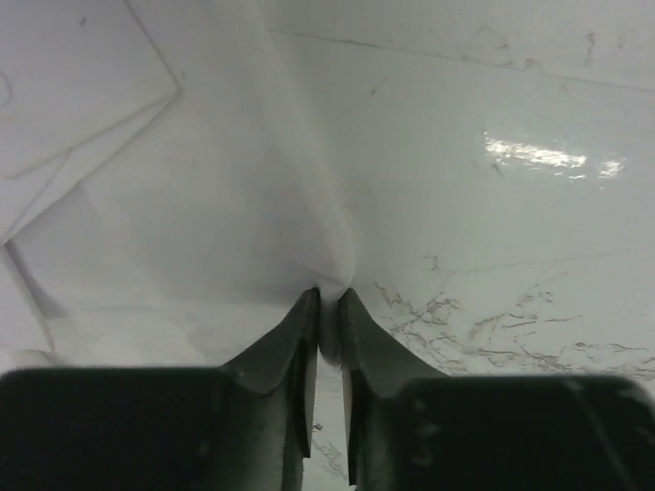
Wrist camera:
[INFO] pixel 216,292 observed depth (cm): 16.1
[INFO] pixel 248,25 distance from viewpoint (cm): 10.5
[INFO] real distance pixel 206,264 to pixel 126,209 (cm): 3.5
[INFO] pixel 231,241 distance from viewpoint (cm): 14.6
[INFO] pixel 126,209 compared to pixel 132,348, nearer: pixel 126,209
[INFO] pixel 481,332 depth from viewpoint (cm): 14.8
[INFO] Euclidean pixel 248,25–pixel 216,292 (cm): 9.8
